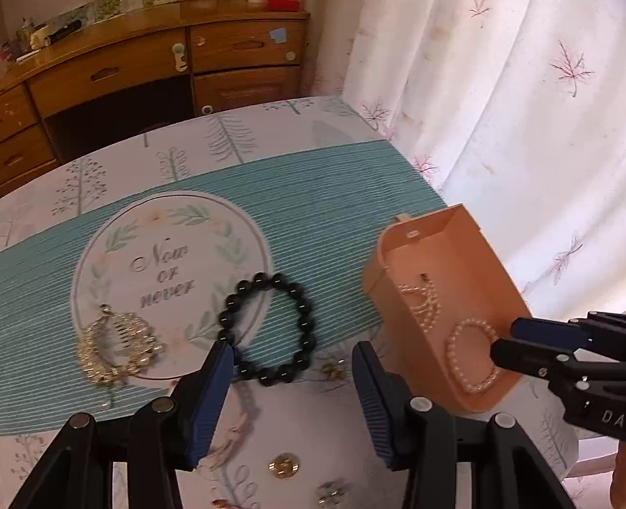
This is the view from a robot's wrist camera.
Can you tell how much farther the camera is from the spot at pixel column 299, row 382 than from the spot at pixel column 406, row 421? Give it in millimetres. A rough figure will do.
about 151 millimetres
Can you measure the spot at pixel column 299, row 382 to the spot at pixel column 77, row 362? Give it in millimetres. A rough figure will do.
about 199 millimetres
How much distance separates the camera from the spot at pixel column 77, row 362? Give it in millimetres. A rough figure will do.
about 187 millimetres
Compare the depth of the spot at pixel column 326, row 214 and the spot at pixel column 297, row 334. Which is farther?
the spot at pixel column 326, row 214
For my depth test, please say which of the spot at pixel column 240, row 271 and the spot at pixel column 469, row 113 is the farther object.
the spot at pixel column 469, row 113
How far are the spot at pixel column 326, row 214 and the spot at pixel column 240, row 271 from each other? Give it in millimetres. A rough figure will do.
about 111 millimetres
